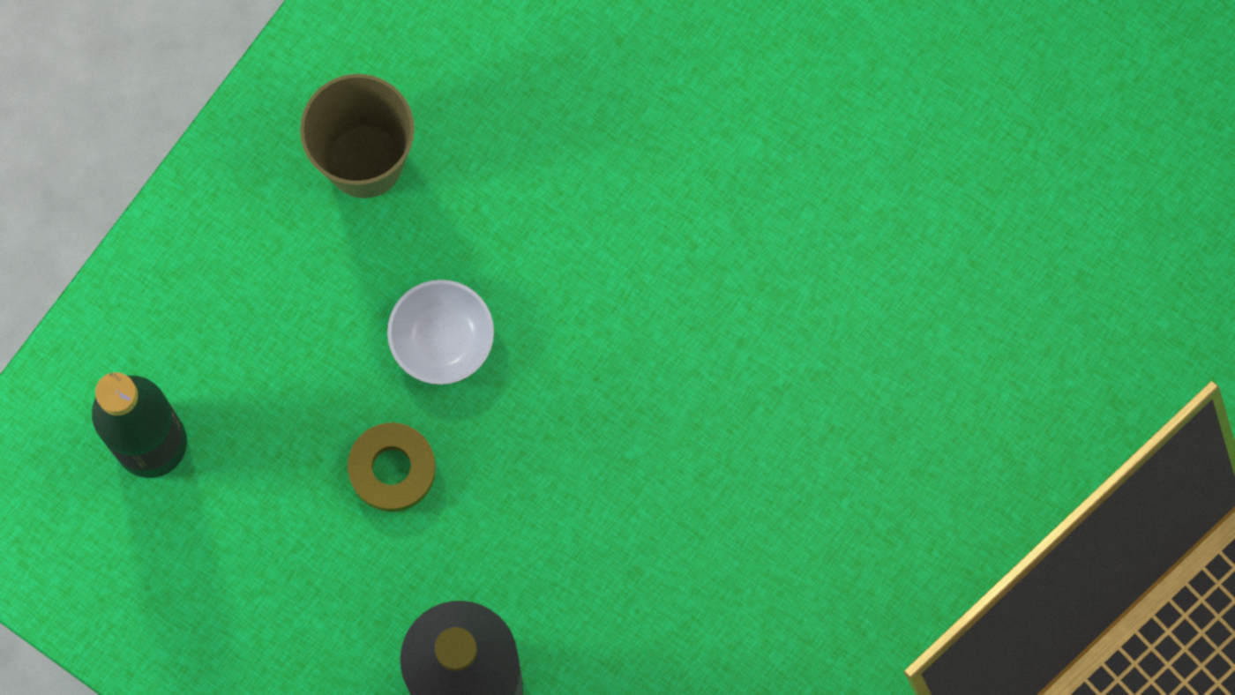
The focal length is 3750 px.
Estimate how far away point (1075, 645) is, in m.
2.993
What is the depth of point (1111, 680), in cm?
301.3
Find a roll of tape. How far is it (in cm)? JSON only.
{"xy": [381, 444], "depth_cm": 303.8}
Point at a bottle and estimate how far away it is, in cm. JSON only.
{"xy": [138, 425], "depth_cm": 288.7}
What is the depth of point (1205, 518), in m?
3.008
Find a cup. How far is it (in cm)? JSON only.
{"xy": [358, 133], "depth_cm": 310.2}
